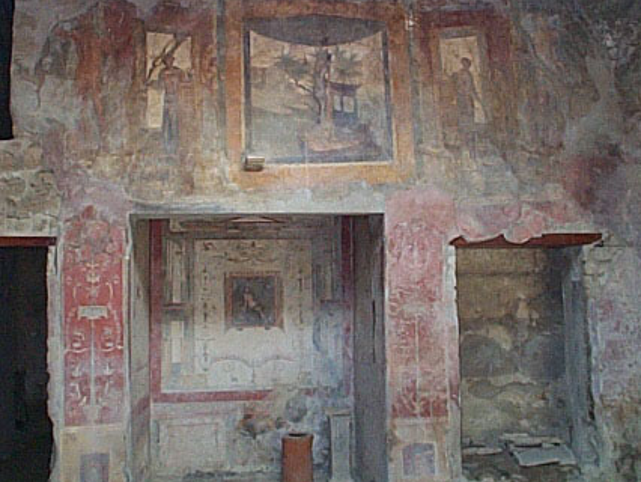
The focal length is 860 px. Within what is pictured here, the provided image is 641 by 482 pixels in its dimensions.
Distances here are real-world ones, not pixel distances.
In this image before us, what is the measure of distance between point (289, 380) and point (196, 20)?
3.45 m

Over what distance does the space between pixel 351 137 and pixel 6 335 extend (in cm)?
494

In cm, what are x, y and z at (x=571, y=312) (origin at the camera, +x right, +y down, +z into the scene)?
(214, 61, 744)

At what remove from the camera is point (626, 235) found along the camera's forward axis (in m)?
7.20

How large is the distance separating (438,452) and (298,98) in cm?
299

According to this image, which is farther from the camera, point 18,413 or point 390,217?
point 18,413

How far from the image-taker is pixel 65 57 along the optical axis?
21.8 ft

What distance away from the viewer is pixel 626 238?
23.6 feet

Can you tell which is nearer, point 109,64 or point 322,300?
point 109,64

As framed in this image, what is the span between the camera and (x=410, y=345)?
6824 millimetres

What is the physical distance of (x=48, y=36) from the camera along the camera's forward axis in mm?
6645

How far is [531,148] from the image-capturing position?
7.06 meters

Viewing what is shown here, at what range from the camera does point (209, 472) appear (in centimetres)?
795

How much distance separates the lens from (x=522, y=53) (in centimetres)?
713

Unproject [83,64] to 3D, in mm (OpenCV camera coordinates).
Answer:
(-1854, -1383, 6669)

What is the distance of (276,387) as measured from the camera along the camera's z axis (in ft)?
26.8

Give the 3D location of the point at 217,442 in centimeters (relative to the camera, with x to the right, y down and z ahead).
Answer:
(-95, 185, 800)

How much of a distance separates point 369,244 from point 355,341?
1103 millimetres

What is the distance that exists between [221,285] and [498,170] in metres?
2.86

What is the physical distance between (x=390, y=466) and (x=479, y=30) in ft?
11.7

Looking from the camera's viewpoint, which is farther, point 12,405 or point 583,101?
point 12,405
